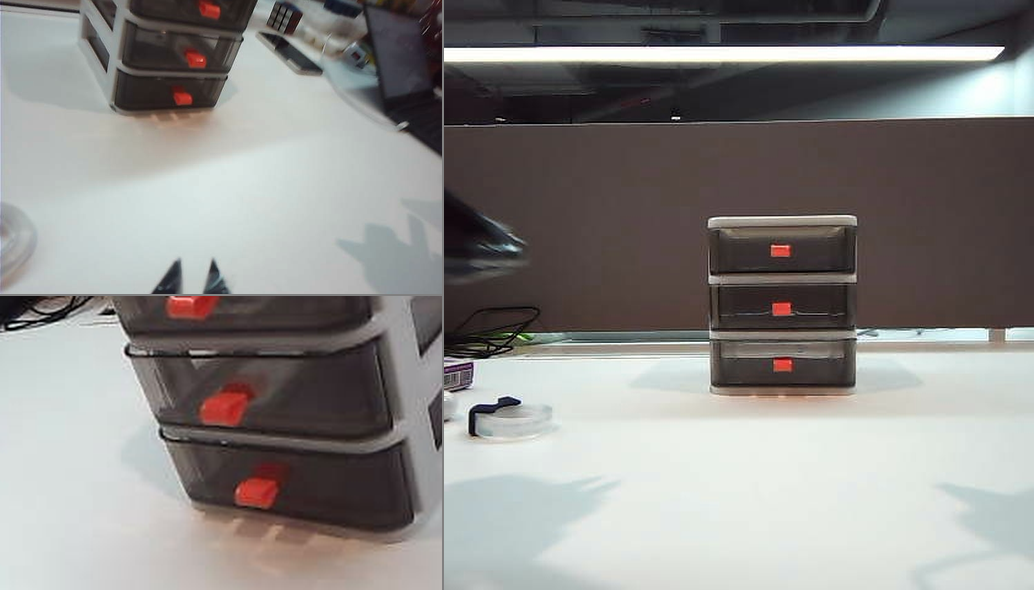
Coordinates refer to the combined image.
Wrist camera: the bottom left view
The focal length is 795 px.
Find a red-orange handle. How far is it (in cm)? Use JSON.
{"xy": [223, 405], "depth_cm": 34.9}
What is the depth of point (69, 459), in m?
0.536
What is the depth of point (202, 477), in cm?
41.4
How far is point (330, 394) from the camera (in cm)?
32.9
